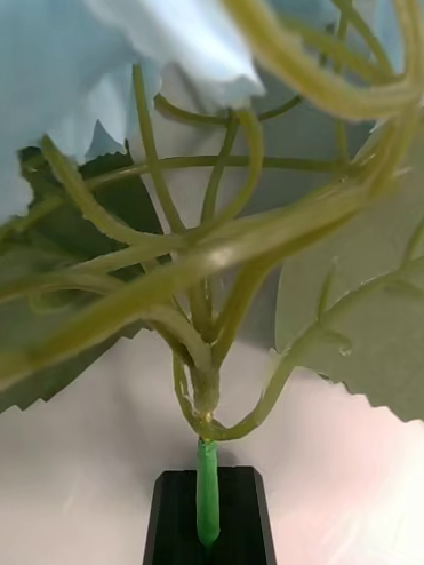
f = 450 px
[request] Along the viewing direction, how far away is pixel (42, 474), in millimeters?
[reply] 99
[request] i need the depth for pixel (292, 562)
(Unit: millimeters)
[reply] 104
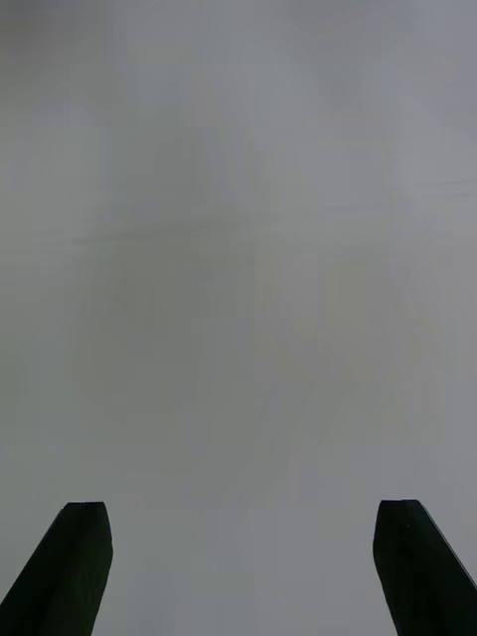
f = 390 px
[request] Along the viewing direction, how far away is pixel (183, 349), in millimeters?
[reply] 317
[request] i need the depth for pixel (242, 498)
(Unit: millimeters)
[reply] 288
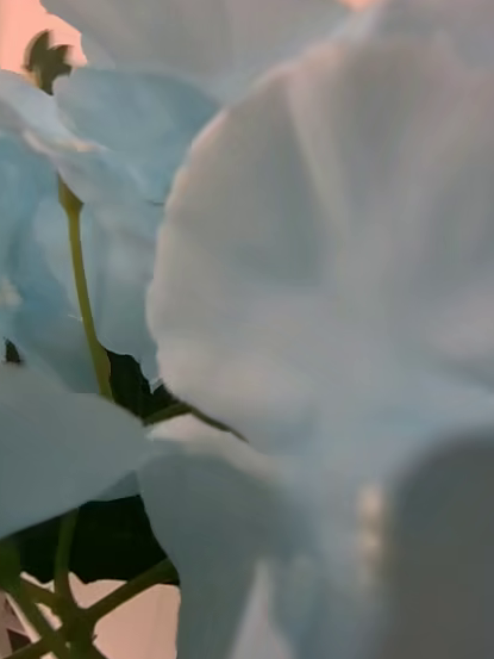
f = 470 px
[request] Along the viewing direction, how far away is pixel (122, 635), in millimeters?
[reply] 385
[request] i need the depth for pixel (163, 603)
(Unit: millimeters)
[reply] 347
